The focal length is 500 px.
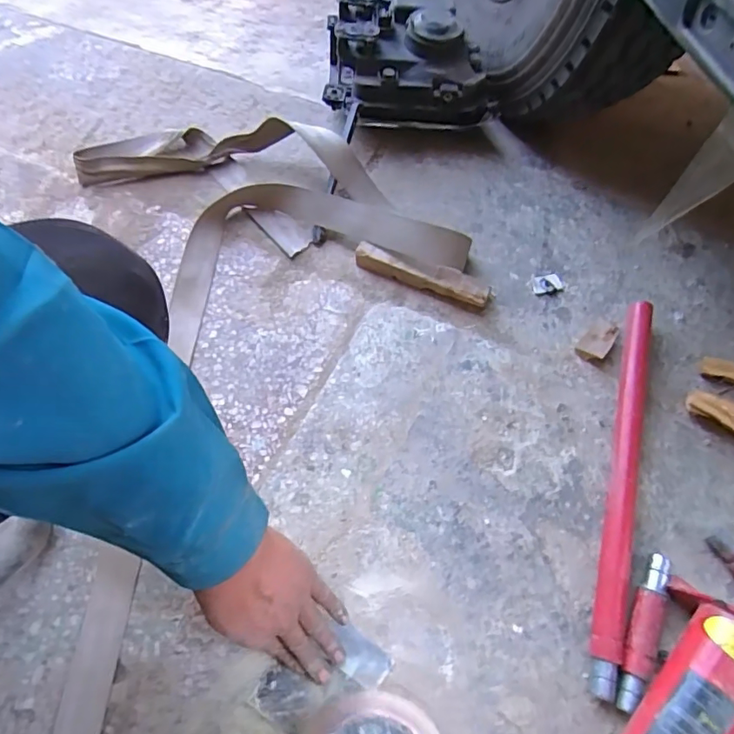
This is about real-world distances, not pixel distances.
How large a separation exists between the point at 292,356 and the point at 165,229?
310 mm

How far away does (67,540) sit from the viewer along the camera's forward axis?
0.575 metres

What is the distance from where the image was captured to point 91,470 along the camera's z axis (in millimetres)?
265

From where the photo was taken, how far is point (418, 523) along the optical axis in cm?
56.8

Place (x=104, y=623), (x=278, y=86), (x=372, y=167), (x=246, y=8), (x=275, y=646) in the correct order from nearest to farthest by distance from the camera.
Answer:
(x=275, y=646)
(x=104, y=623)
(x=372, y=167)
(x=278, y=86)
(x=246, y=8)

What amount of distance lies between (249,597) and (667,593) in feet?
1.373

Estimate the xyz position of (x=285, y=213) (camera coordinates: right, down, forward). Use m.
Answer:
(-0.125, -0.236, 0.768)

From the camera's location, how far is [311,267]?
0.734 m

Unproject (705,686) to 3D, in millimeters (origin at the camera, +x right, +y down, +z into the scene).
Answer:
(290, 274, 428)

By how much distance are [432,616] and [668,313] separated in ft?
1.644

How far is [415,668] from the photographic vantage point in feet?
1.666

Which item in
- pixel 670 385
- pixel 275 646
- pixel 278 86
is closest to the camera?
pixel 275 646

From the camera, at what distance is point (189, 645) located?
1.727 ft

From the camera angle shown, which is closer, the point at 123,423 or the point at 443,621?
the point at 123,423

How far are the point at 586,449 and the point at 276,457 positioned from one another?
1.224 feet

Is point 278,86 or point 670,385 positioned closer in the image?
point 670,385

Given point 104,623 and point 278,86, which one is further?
point 278,86

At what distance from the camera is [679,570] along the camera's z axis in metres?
0.538

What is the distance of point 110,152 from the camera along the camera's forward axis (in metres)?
0.818

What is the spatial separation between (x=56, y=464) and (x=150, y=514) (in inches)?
2.82

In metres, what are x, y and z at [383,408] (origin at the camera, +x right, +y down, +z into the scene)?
(0.021, 0.052, 0.630)

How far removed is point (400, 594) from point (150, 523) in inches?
12.38

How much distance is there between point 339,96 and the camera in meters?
0.784
